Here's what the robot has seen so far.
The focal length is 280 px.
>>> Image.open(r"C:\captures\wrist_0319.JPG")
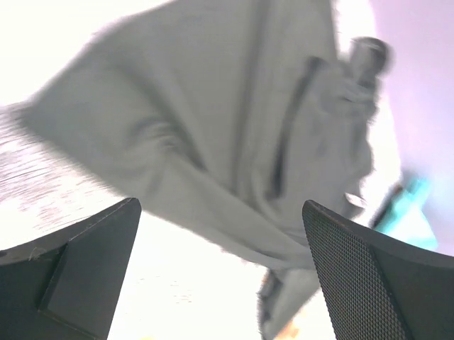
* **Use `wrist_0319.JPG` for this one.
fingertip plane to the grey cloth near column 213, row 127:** 15 centimetres
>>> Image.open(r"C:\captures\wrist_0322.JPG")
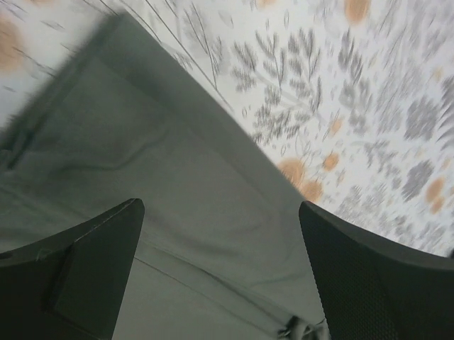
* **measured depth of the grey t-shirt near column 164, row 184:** 22 centimetres
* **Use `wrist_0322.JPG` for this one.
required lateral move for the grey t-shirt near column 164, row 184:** Left
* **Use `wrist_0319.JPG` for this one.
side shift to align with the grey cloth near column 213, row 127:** Left by 1 centimetre
